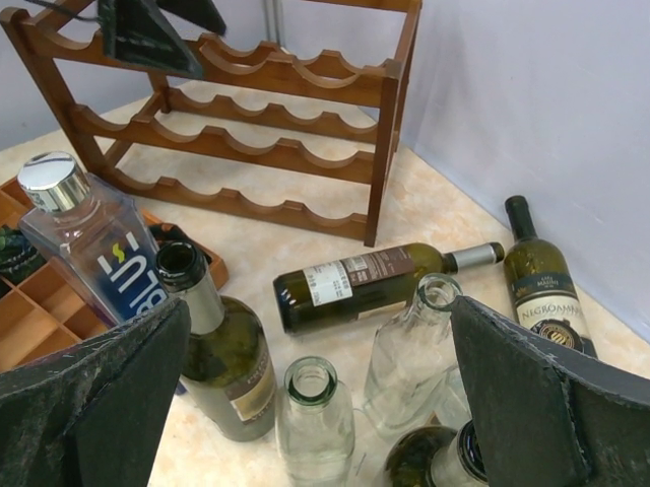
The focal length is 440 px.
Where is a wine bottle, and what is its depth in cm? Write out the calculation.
Location: (542, 293)
Endpoints: (509, 291), (568, 272)
Size in pixels = √((568 - 509)² + (291 - 272)²) = 62 px
Real size ≈ 7.3 cm
Distance from the camera = focal length · real size / size in pixels = 440 · 7.3 / 62 = 51.8 cm
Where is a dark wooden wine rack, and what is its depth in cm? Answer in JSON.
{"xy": [295, 73], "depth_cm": 43.7}
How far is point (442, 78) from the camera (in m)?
0.643
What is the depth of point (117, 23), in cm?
37.1
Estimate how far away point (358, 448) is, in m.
0.464
